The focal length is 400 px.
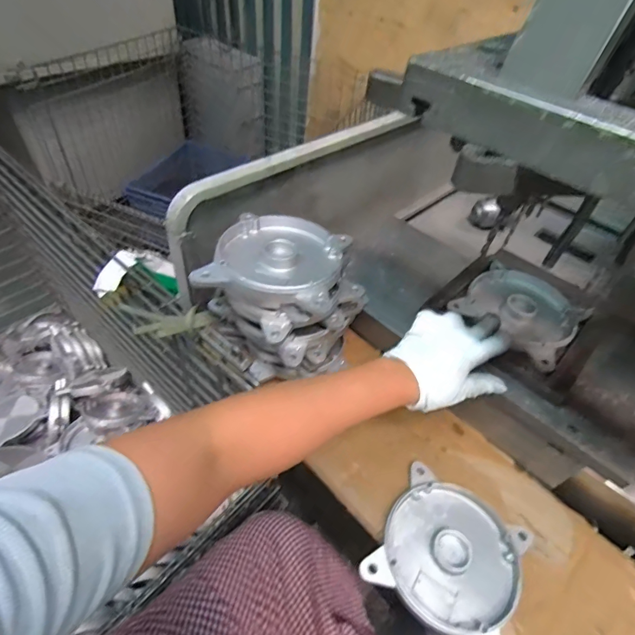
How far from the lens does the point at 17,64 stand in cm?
122.6

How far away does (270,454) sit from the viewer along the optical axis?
330 mm

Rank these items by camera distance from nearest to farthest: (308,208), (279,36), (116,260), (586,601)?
(586,601), (116,260), (308,208), (279,36)

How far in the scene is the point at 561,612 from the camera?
1.338 ft

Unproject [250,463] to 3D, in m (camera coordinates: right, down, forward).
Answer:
(-0.054, 0.118, 0.321)

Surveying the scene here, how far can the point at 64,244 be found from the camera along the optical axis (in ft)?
3.853

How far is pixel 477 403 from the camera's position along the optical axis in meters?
0.550

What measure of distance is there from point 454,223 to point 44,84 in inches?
54.56

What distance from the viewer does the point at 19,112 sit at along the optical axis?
134.6 centimetres

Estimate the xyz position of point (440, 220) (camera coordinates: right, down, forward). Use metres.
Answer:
(0.316, -0.248, 1.018)

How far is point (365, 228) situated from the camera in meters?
0.893

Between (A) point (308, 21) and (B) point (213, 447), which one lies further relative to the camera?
(A) point (308, 21)

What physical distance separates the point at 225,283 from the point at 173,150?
1.789 meters

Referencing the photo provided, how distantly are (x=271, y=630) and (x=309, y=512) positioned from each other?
29.58 inches

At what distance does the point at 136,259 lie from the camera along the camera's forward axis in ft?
1.981

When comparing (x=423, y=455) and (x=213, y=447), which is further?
(x=423, y=455)

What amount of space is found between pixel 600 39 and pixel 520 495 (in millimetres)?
467

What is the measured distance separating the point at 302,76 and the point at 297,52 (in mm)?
94

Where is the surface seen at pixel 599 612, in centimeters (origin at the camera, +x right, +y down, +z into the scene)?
(29.2, 30.6, 41.1)

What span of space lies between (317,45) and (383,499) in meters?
1.791

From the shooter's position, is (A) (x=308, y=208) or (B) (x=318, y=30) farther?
(B) (x=318, y=30)

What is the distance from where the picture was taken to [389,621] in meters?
0.936

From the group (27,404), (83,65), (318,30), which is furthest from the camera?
(318,30)
